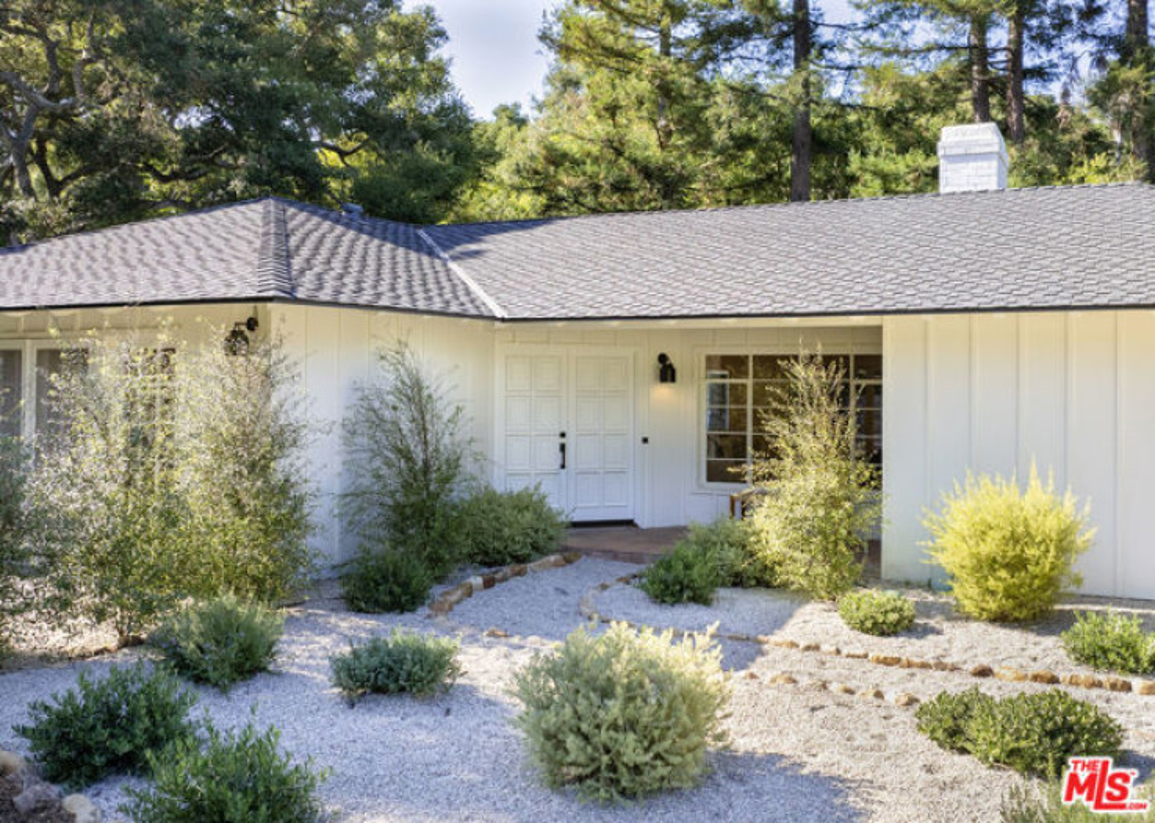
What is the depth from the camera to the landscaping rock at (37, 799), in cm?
394.3
